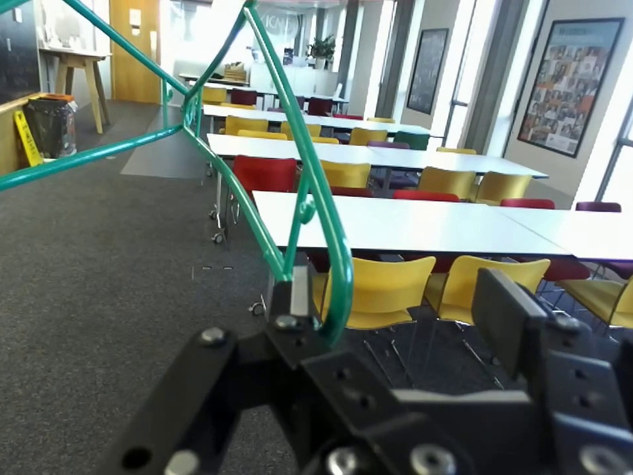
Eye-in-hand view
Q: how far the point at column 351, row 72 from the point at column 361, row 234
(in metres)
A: 5.79 meters
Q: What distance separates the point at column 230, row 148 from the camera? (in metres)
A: 3.37 meters
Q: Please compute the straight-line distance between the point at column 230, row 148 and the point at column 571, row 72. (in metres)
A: 3.43 meters
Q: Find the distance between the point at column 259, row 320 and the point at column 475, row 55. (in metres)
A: 4.53 meters
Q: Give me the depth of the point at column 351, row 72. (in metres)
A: 7.23 meters
